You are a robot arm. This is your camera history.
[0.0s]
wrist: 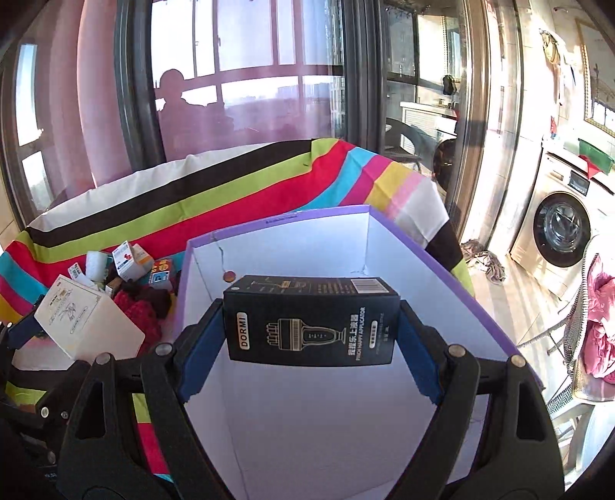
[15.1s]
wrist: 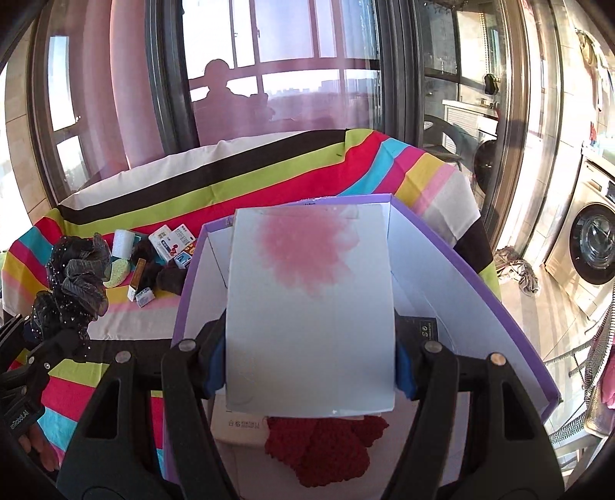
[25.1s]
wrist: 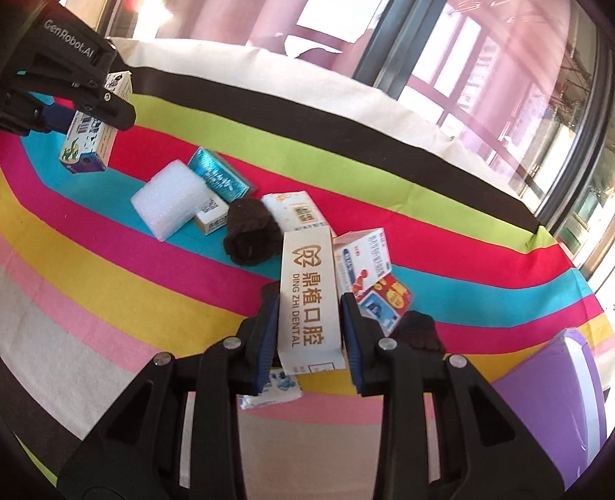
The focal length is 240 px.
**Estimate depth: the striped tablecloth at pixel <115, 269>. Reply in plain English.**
Depth: 0.131 m.

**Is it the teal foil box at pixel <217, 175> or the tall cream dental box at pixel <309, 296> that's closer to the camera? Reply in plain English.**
The tall cream dental box is closer.

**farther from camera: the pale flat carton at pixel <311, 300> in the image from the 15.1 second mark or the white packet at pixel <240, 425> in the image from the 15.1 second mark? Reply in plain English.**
The white packet is the more distant one.

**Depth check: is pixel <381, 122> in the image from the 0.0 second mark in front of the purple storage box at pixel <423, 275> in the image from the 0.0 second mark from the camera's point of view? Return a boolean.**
false

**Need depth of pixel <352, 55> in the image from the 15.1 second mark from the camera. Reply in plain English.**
Roughly 0.467 m from the viewpoint.

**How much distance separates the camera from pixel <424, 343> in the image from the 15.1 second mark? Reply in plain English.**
It's roughly 0.076 m from the lens.

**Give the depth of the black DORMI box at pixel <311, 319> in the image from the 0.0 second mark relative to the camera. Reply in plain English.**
0.101 m, roughly.

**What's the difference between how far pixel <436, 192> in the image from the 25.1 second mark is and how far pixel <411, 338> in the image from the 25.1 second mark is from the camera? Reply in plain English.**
Something like 0.104 m.

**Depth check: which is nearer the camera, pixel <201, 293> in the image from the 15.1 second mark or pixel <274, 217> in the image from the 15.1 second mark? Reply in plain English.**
pixel <274, 217> in the image from the 15.1 second mark

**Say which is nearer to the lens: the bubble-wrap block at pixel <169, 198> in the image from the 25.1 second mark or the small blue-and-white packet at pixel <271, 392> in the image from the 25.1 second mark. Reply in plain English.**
The small blue-and-white packet is closest.

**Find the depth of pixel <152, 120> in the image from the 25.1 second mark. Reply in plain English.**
I'd estimate 0.218 m.

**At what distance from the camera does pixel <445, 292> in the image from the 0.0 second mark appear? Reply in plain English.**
Pixel <445, 292> in the image from the 0.0 second mark sits about 0.202 m away.

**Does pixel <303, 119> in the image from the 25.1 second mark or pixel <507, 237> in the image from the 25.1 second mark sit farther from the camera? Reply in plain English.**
Pixel <507, 237> in the image from the 25.1 second mark is further away.

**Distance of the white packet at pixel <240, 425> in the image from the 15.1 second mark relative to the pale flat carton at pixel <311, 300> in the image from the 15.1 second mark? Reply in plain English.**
Straight line: 0.137 m.

